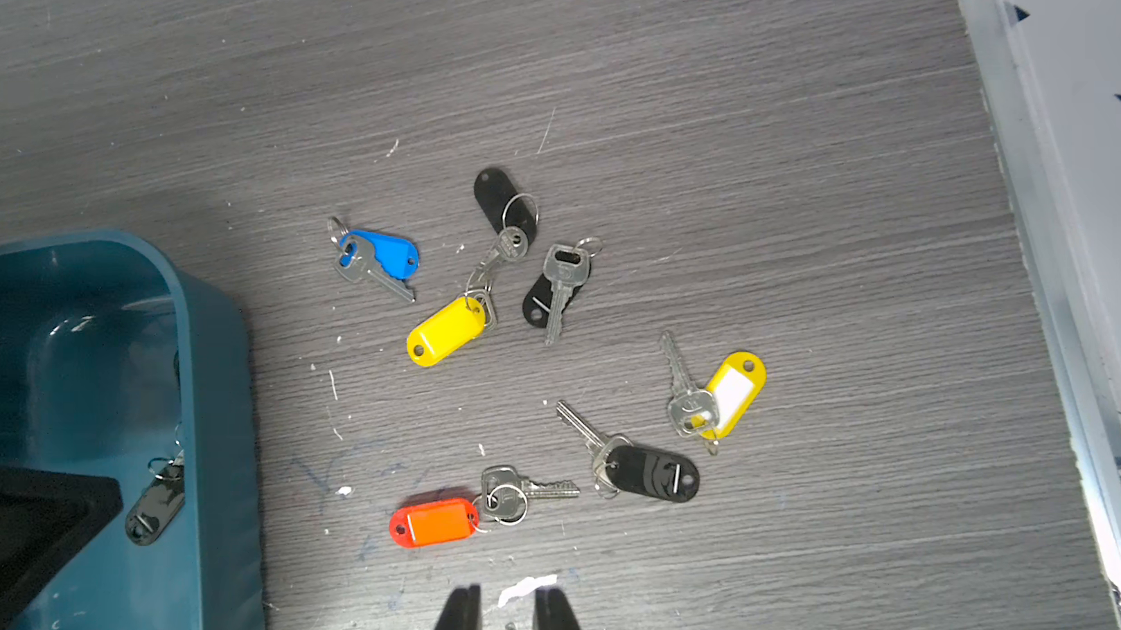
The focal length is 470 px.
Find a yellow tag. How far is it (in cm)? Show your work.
Position in the image: (454, 325)
Endpoints: (409, 355), (482, 307)
Size in pixels = sqrt((482 - 409)^2 + (355 - 307)^2) = 87 px
Physical size: about 5.0 cm
Depth = focal length * physical size / size in pixels = 470 * 5.0 / 87 = 27.0 cm
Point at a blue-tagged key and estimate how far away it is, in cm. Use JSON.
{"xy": [394, 250], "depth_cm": 27.3}
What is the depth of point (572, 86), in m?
0.278
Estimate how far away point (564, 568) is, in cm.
25.0
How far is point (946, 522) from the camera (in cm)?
23.5
